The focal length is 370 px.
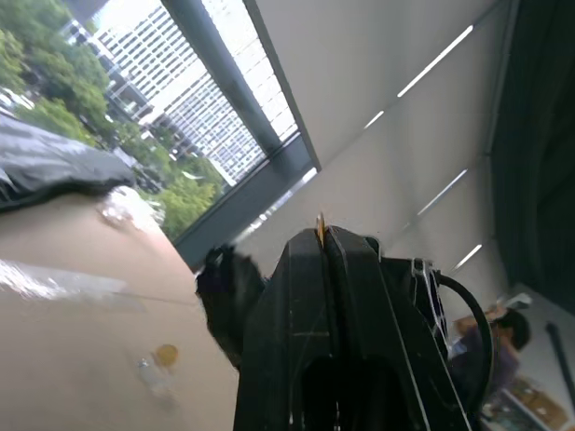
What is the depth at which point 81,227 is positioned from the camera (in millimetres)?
517

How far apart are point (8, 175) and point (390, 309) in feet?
1.549

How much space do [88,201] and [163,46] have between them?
1.070m

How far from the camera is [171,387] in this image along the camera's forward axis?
39.1 centimetres

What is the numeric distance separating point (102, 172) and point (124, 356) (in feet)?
1.252

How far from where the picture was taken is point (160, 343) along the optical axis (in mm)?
441

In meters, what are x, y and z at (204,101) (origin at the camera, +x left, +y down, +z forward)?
(0.365, -0.506, 1.625)

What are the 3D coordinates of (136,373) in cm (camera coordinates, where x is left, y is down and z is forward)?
(15.0, 15.8, 36.2)

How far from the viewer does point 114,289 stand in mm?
450

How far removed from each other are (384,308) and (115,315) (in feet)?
1.361

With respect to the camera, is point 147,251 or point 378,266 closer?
point 378,266

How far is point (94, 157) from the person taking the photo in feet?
2.197

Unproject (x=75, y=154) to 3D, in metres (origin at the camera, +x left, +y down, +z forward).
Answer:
(0.352, -0.102, 0.607)

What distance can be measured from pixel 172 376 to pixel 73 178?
316 millimetres

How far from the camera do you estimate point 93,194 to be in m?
0.621

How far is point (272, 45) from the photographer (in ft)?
3.469

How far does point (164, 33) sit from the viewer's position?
143.5 cm

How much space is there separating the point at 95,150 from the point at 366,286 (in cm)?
76.4

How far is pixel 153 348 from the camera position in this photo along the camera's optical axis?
42.0 cm
